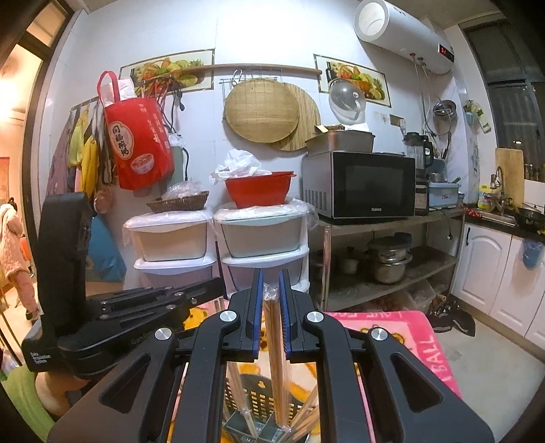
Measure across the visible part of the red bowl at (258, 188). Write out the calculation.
Actual size: about 23.5 cm
Edges: (229, 195), (289, 186)
Apparent size = sqrt((289 - 229)^2 + (195 - 186)^2) = 61 px
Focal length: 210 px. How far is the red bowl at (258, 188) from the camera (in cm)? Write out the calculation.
Depth = focal length * actual size / apparent size = 210 * 23.5 / 61 = 80.9 cm
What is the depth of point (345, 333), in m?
0.069
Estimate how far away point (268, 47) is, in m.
0.899
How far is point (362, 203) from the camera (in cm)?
76.4
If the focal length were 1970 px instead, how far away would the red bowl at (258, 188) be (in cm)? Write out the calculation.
Depth = focal length * actual size / apparent size = 1970 * 23.5 / 61 = 758.9 cm
